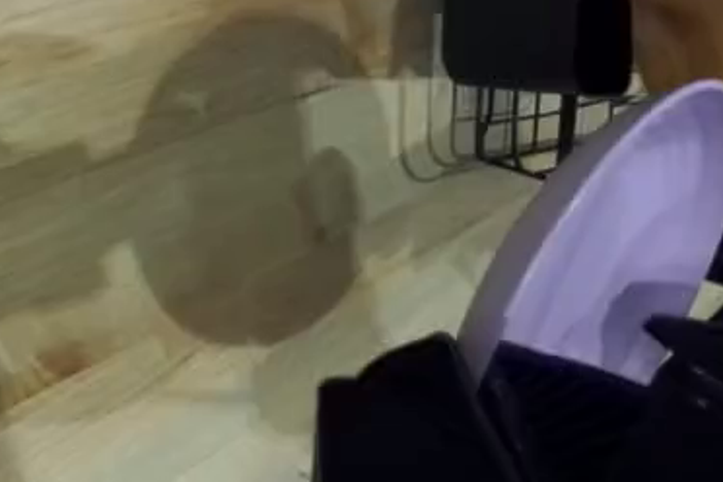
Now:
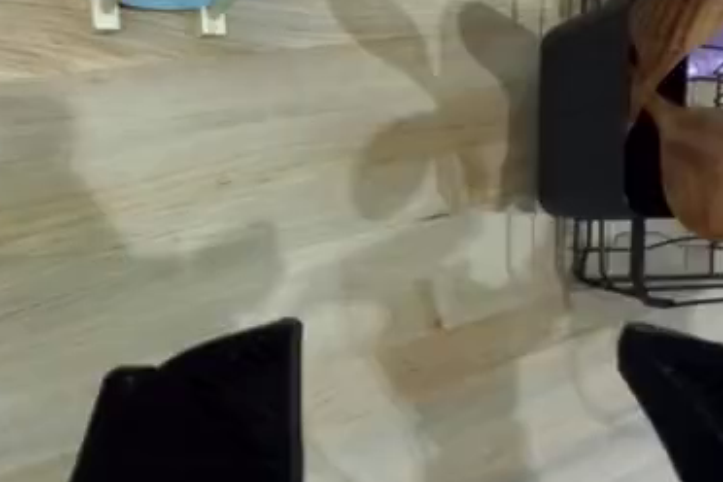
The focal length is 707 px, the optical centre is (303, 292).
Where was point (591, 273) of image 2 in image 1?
[493, 148]
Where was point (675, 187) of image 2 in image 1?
[654, 69]
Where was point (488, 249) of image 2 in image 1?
[378, 130]
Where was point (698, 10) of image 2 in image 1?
out of view
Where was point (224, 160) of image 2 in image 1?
out of view
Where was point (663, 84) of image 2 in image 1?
out of view
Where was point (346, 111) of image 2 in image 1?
out of view
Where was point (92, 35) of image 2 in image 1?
out of view
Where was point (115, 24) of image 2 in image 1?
out of view
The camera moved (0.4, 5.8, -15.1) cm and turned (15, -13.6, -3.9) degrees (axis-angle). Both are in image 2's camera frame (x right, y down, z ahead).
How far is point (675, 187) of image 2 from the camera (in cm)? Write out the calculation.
Same point in image 1: (654, 69)
Lens distortion: small
Corrected for the turn = (654, 69) rotated by (-15, 13.6, 3.9) degrees = (883, 275)
Shift in x = 883 - 675 = 208 px
Pixels from centre = 883 - 303 = 580 px
Depth = (focal length · move right - pixels from centre · move ahead) / shift = (707 · 0.4 - 580 · (-15.1)) / 208 = (282.8 - (-8758)) / 208 = 9040.8 / 208 = 43.5 cm
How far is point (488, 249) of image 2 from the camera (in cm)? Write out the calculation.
Same point in image 1: (378, 130)
Lens distortion: small
Corrected for the turn = (378, 130) rotated by (-15, 13.6, 3.9) degrees = (557, 326)
Shift in y = 326 - 249 = 77 px
Pixels from centre = 326 - 292 = 34 px
Depth = (focal length · move down - pixels from centre · move ahead) / shift = (707 · 5.8 - 34 · (-15.1)) / 77 = (4100.6 - (-513.4)) / 77 = 4614 / 77 = 59.9 cm
